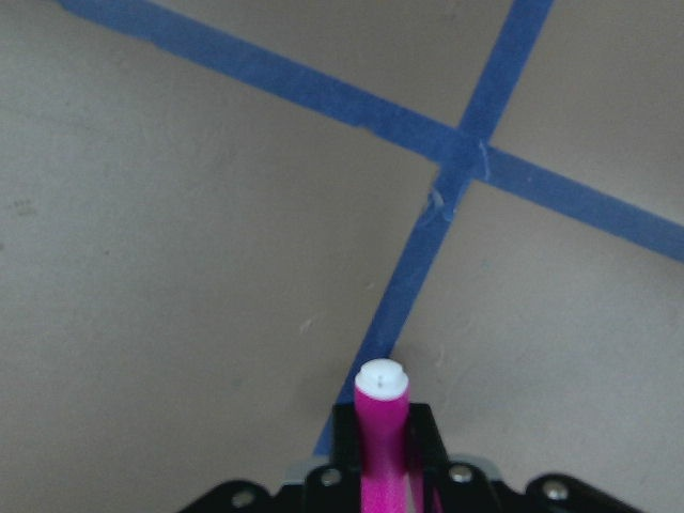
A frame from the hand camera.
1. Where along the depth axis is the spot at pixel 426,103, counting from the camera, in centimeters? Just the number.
14
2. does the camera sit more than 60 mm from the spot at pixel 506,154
yes
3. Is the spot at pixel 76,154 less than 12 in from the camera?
yes
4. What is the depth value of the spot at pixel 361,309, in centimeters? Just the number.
15
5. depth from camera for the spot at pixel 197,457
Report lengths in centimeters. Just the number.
17
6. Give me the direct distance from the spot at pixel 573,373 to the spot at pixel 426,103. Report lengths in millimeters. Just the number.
98
